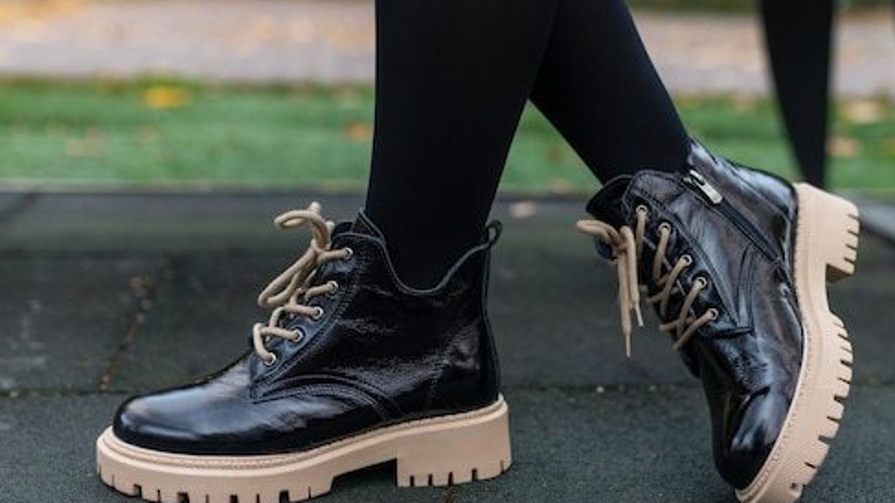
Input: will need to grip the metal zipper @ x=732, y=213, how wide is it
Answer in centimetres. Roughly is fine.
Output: Roughly 1cm
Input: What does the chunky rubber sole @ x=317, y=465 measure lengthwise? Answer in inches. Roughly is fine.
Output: Roughly 11in
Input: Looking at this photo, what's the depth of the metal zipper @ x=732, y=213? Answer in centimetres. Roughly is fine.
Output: Roughly 125cm
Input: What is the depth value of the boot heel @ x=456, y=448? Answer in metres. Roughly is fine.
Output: Roughly 1.23m
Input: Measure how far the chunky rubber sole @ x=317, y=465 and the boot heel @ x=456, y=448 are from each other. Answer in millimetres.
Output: Roughly 96mm
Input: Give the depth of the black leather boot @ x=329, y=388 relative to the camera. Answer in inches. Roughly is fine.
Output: Roughly 48in
